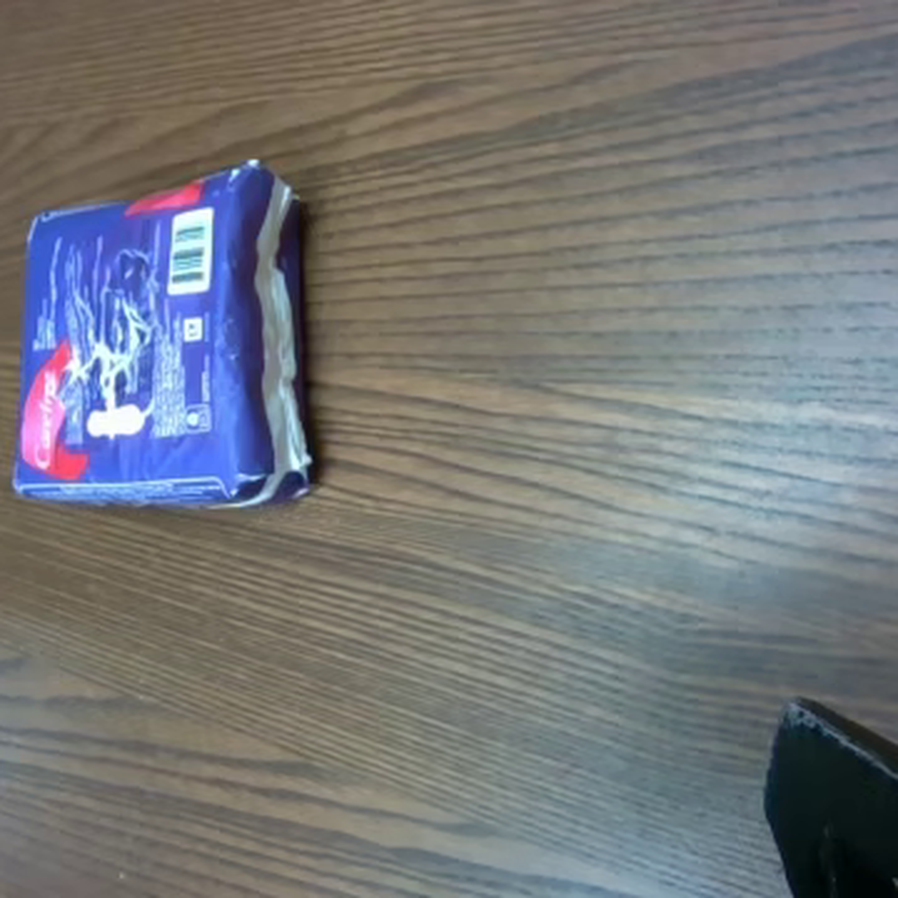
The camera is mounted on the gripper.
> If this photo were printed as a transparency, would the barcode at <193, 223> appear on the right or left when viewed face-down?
right
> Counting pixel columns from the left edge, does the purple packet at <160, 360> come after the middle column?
no
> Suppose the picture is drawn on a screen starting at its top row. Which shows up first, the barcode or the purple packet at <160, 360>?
the barcode
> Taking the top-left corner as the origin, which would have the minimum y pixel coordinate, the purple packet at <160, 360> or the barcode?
the barcode
